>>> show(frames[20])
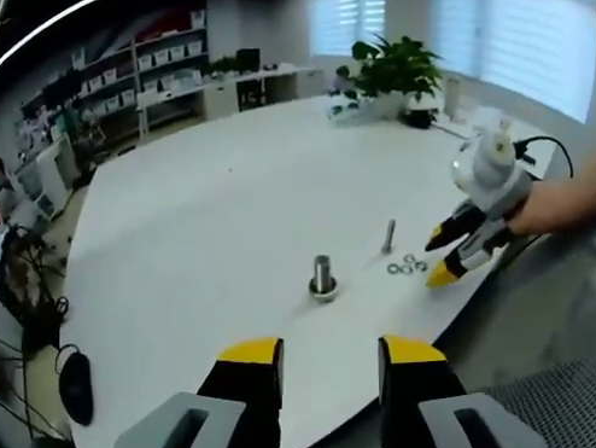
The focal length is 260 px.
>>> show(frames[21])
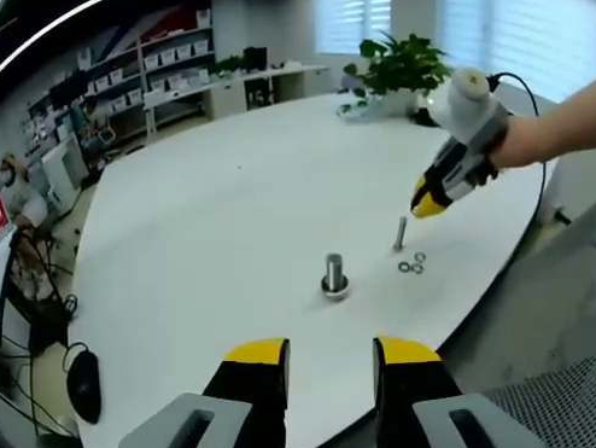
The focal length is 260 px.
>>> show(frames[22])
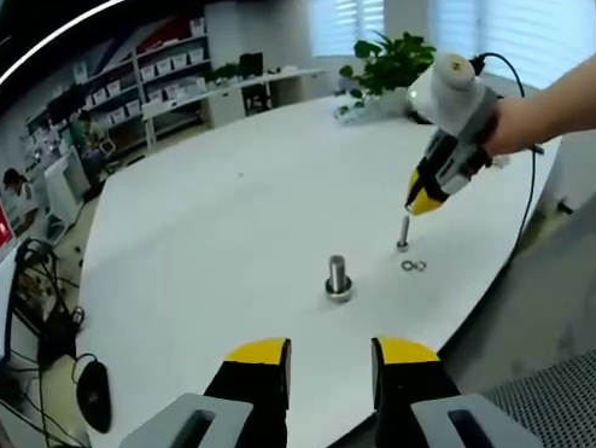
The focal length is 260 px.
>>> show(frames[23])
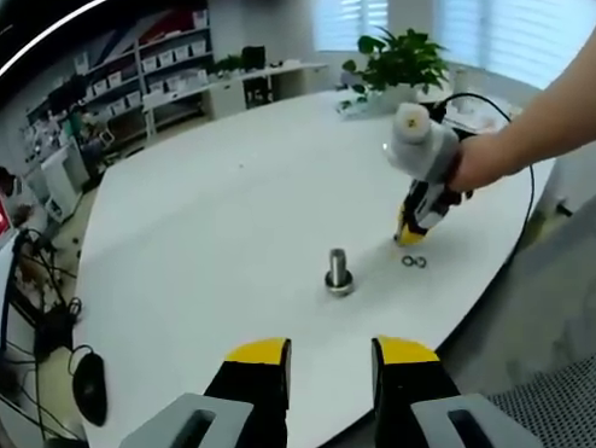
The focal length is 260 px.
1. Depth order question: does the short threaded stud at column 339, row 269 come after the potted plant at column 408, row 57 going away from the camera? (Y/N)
N.
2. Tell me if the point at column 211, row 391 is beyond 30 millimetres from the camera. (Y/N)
Y.
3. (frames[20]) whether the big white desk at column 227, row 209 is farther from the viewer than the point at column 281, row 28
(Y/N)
N.
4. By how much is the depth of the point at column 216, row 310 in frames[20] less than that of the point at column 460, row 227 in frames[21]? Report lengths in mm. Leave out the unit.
74
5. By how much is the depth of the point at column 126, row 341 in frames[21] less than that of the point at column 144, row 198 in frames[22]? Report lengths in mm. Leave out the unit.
376
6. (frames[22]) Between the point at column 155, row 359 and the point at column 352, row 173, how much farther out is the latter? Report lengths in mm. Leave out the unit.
304
